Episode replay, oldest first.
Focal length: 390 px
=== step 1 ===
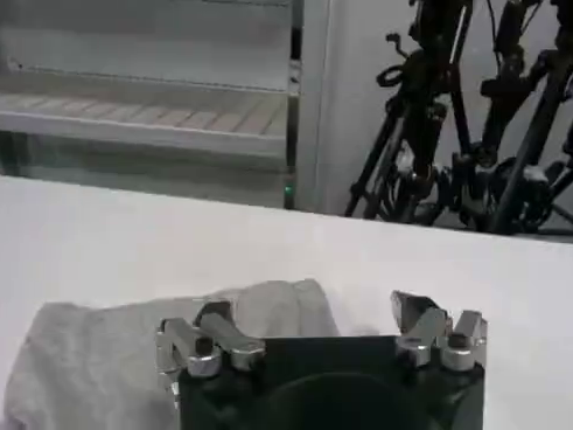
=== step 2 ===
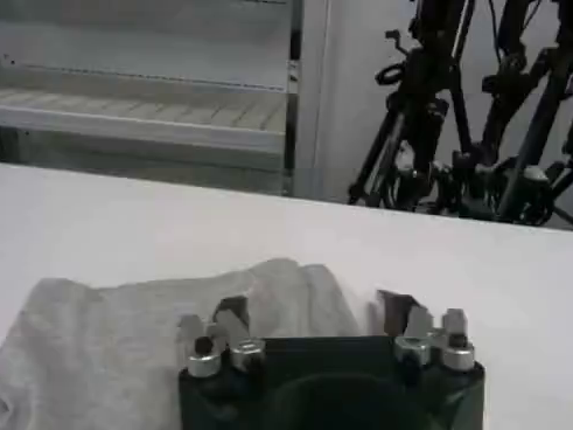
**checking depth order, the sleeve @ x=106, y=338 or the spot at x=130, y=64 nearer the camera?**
the sleeve @ x=106, y=338

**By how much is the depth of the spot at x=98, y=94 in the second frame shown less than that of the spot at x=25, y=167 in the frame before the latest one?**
33.3 centimetres

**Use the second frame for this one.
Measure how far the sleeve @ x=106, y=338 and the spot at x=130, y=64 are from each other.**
106.7 centimetres

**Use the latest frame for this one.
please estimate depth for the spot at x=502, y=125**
75.2 centimetres

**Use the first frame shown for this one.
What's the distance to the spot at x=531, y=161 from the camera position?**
83.9 centimetres

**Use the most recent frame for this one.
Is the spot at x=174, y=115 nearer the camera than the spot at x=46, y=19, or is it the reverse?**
the spot at x=174, y=115

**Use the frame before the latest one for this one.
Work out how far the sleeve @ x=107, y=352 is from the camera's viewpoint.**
21.8 centimetres

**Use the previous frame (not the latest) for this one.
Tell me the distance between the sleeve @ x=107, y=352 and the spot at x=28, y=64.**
124.3 centimetres

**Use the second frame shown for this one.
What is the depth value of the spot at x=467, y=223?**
32.6 centimetres

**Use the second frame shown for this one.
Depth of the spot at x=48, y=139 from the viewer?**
120.9 centimetres

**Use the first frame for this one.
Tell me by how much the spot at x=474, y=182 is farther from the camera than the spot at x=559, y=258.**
53.1 centimetres

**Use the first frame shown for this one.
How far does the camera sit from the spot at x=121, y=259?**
29.4 centimetres

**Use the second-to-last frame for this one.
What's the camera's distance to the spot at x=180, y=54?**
107.3 centimetres

